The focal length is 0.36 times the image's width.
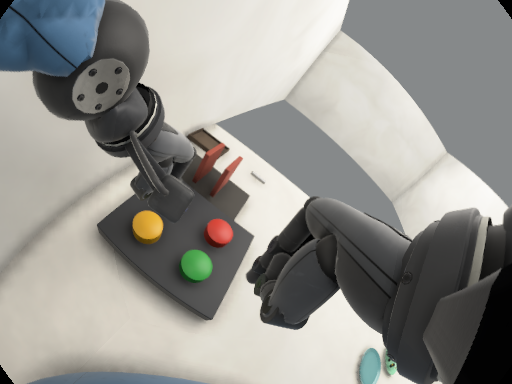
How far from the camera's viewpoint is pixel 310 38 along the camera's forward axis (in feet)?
2.790

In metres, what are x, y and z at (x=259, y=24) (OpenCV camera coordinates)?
(0.010, -0.478, 0.379)

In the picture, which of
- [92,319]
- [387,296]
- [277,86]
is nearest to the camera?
[387,296]

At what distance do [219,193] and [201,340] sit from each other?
13.66 inches

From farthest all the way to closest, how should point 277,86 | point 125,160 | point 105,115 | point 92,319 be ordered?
1. point 277,86
2. point 125,160
3. point 92,319
4. point 105,115

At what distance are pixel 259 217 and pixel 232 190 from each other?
0.109m

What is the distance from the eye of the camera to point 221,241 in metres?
0.343

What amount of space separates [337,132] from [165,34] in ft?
6.980

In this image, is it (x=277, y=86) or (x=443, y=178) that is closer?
(x=277, y=86)

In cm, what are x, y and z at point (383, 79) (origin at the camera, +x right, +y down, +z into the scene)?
(140.0, -123.6, 144.2)

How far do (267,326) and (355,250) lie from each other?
1.227 ft

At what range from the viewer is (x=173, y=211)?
7.8 cm

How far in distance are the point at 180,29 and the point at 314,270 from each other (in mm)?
377

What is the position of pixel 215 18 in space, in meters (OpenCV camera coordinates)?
(-0.081, -0.346, 0.250)

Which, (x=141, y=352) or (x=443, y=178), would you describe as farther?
(x=443, y=178)

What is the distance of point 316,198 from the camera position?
0.133 meters

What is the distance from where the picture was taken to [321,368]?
294 mm

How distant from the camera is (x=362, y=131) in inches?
72.66

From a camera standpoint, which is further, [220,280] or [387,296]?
[220,280]

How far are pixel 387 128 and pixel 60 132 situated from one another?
8.118ft

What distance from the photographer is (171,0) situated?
146 millimetres

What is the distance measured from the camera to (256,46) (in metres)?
0.483

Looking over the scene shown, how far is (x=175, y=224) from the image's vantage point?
13.22 inches
